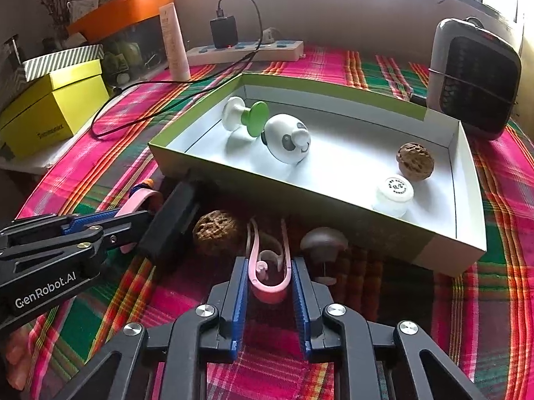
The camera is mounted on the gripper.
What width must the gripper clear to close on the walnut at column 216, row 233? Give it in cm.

3.1 cm.

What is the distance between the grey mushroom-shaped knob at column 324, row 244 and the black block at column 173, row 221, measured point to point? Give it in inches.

3.4 in.

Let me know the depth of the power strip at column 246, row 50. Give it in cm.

37.5 cm.

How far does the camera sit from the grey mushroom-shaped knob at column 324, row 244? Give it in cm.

11.9 cm.

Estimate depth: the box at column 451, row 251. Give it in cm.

10.0 cm.

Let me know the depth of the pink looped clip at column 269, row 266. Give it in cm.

12.2 cm.

